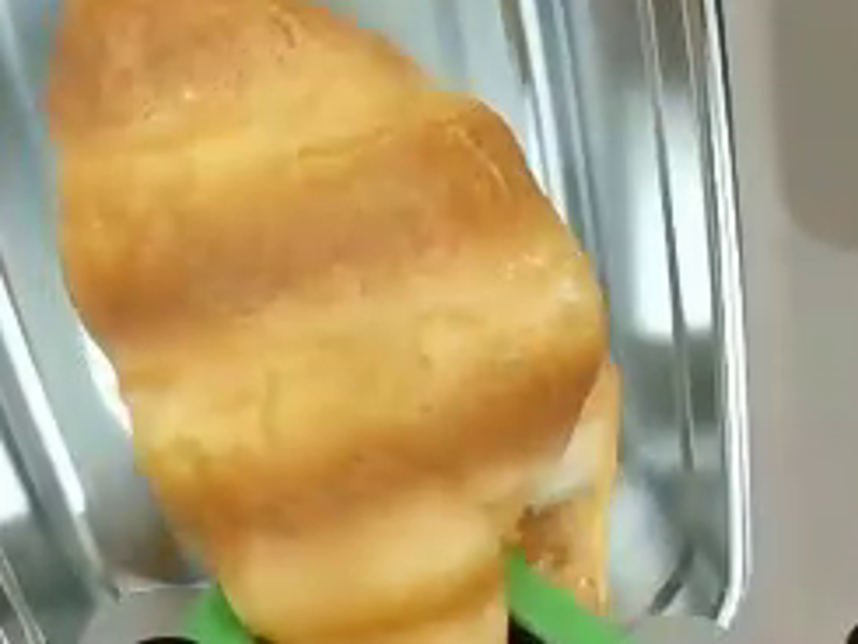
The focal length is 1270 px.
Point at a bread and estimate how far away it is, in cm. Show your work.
Pixel: (330, 281)
Endpoints: (166, 506), (602, 362)
Apparent size = √((602 - 166)² + (506 - 362)²) = 459 px
True size ≈ 4.3 cm
Distance from the camera = focal length · true size / apparent size = 1270 · 4.3 / 459 = 11.9 cm
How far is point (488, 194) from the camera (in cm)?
11.3
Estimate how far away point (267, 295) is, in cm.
10.9
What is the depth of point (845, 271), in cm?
26.0
